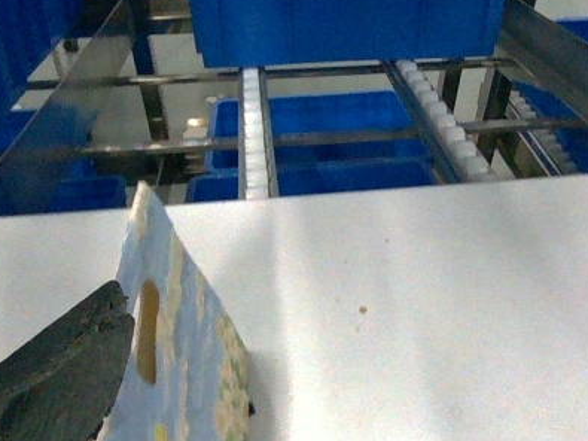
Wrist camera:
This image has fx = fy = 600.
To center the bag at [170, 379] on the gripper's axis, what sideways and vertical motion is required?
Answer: 7.1 cm to the left, then 11.8 cm down
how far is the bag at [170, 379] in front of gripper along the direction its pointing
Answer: 8.4 cm
